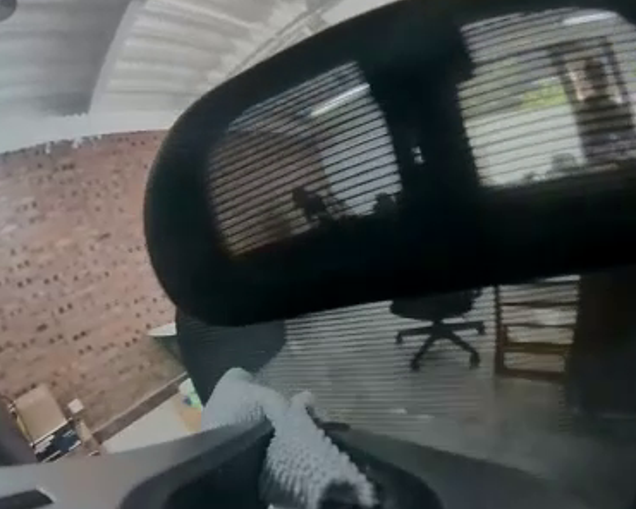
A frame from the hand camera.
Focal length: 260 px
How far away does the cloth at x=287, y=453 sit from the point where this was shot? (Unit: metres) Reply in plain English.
About 0.08 m.
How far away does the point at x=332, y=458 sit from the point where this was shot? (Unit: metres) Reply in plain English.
About 0.07 m.
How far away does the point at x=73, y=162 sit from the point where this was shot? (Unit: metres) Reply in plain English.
About 1.53 m.
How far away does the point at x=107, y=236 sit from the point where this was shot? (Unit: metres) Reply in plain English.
About 1.68 m.
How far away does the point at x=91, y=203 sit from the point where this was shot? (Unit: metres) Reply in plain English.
About 1.62 m.
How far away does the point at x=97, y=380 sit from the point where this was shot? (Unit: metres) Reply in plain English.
About 1.38 m.
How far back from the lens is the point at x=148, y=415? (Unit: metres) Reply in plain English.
Somewhere near 1.54 m.
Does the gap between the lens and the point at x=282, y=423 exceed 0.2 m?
No.
